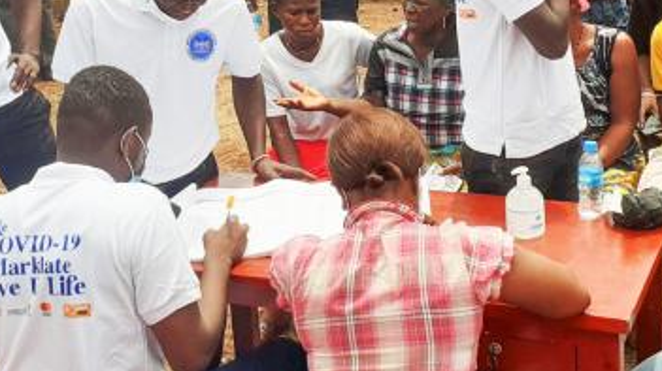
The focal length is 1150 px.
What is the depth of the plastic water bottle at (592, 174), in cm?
328.9
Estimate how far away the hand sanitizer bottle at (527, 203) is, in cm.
304.1
